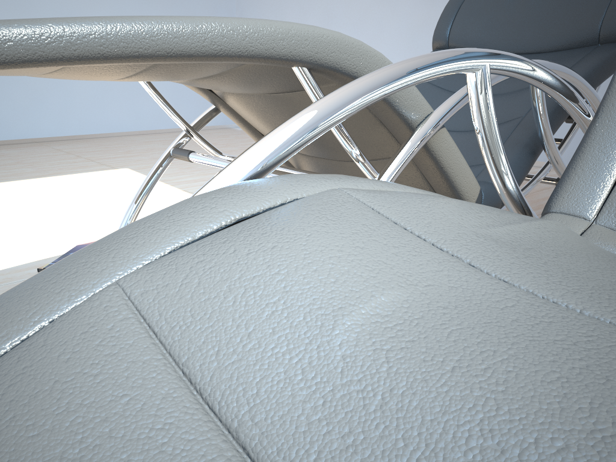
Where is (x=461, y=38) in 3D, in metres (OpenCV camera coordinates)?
(0.59, -0.74, 2.04)

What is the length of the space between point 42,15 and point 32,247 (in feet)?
12.2

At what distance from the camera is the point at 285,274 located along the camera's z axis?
30 cm

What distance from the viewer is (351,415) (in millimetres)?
225

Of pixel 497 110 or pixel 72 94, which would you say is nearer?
pixel 497 110

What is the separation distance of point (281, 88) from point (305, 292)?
2.74ft

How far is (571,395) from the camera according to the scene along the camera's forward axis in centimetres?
21

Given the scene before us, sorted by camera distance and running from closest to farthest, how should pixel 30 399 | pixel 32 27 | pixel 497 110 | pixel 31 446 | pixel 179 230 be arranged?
pixel 31 446, pixel 30 399, pixel 179 230, pixel 32 27, pixel 497 110

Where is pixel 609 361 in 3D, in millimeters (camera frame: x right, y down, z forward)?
(132, 57, 233)

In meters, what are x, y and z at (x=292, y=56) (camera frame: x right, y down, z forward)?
(-0.02, -0.27, 0.83)

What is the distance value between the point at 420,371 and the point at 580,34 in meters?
1.84

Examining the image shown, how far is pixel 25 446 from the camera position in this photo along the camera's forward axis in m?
0.23

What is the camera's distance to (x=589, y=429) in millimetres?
194

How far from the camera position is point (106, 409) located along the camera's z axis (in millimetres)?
244

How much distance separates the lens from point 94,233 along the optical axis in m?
2.19

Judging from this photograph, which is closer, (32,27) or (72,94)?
(32,27)

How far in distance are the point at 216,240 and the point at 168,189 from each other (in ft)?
9.13

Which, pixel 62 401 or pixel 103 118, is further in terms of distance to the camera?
pixel 103 118

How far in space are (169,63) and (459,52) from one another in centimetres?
43

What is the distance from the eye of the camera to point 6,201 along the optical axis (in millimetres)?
2728

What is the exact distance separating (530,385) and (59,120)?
5600mm

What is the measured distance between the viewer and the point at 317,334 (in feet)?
0.87

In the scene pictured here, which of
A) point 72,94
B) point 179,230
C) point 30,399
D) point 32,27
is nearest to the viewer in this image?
point 30,399
